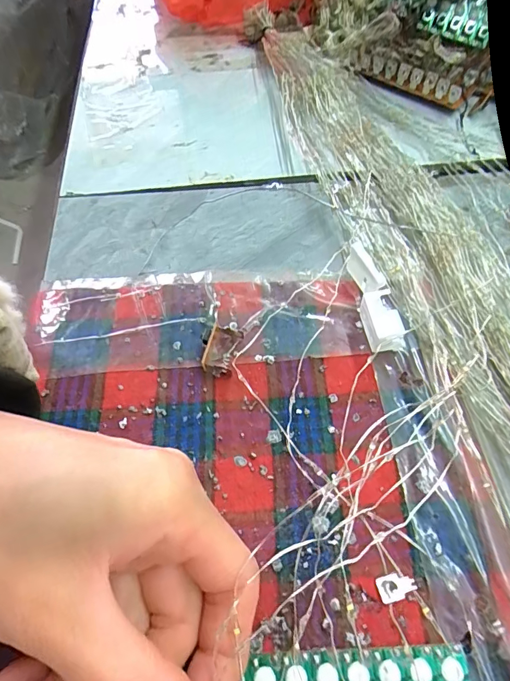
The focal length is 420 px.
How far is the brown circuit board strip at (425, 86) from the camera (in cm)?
28.1
